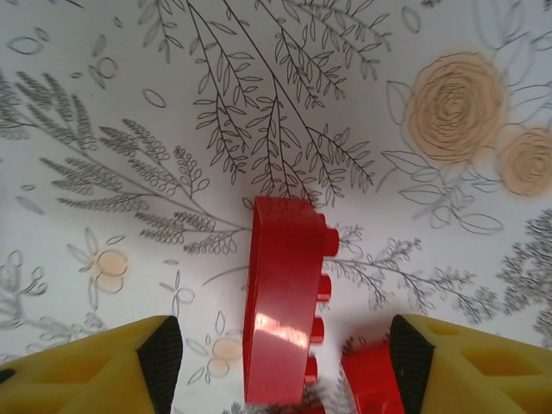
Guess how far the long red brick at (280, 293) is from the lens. About 9.8 cm.
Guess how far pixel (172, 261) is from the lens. About 12.6 cm.
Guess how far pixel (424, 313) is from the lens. About 14.6 cm.
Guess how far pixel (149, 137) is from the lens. About 11.3 cm.
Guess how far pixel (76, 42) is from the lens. About 10.3 cm.
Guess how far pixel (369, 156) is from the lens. About 12.4 cm.
